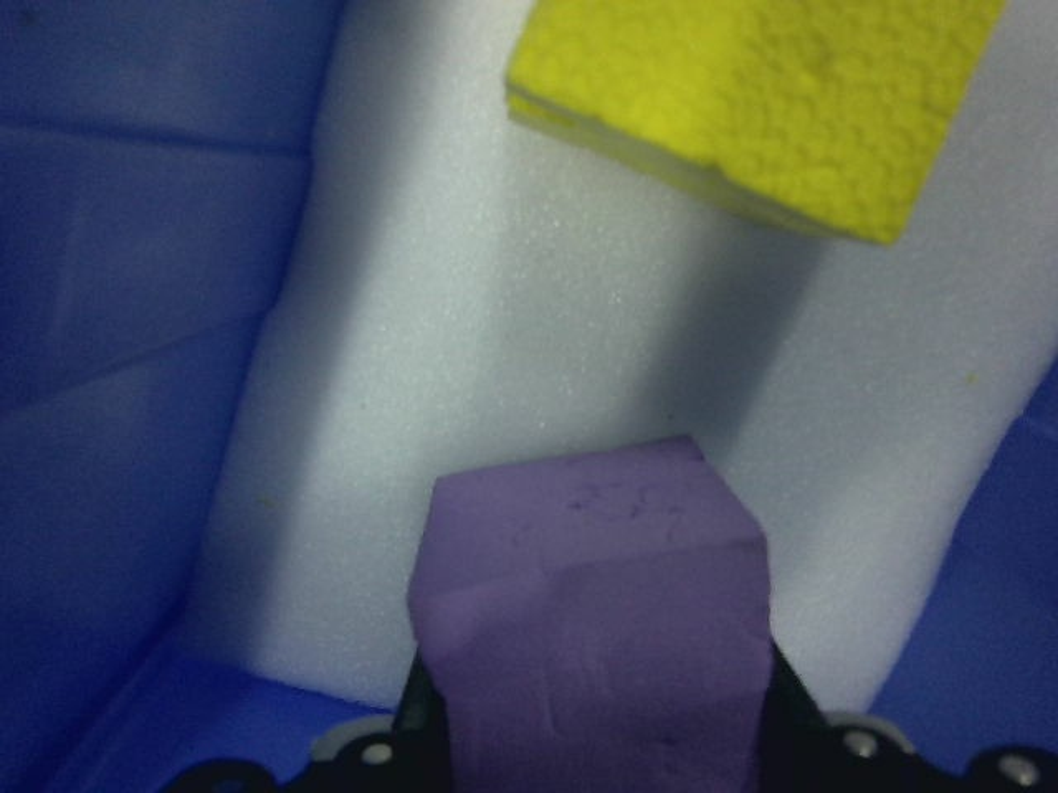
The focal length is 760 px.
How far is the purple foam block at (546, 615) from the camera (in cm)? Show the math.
True size: about 5.6 cm
Edges: (412, 615), (767, 615)
Size in the image = 767 - 412 = 355 px
Depth = focal length * true size / size in the image = 760 * 5.6 / 355 = 12.0 cm
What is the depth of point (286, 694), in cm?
19.3
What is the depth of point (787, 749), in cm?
11.0
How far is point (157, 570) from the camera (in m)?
0.158
